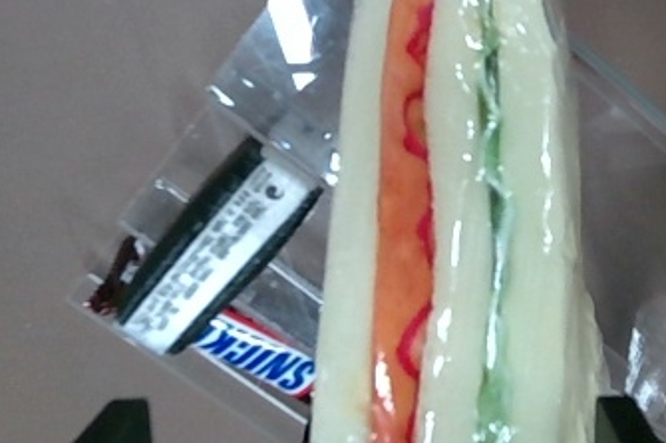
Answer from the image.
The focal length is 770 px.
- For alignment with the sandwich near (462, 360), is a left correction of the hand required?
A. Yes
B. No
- B. No
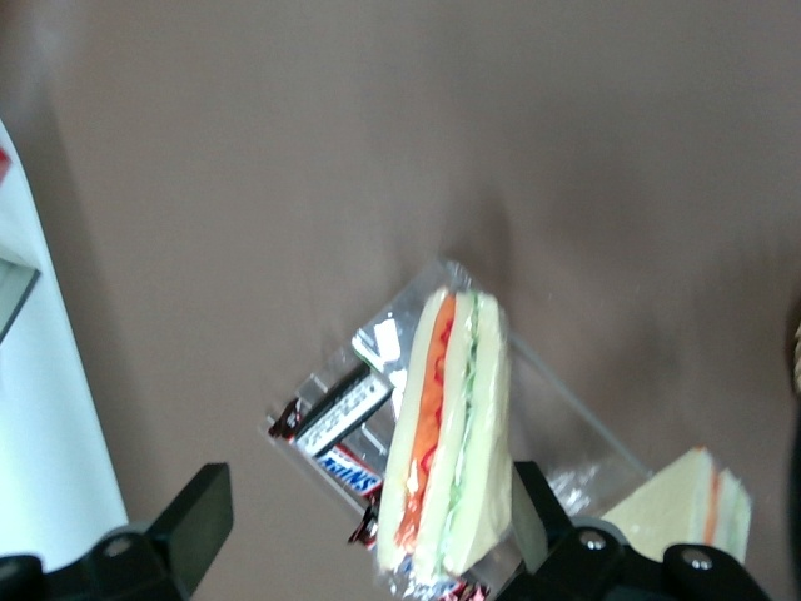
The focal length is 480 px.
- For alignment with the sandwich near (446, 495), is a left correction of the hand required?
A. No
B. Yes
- A. No
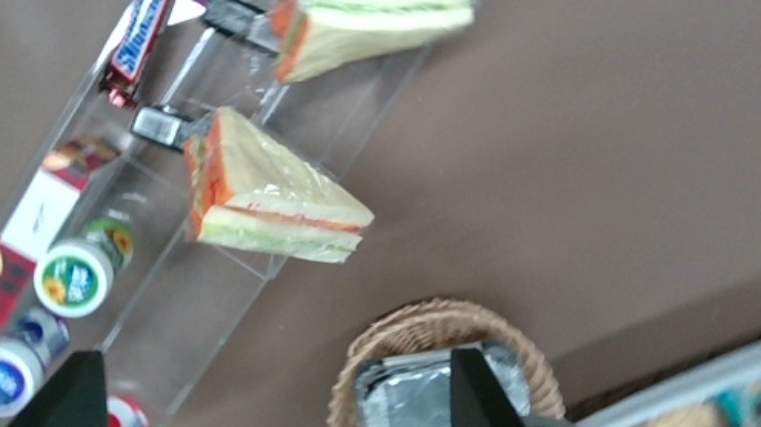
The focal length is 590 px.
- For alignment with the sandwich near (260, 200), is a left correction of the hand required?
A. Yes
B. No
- A. Yes
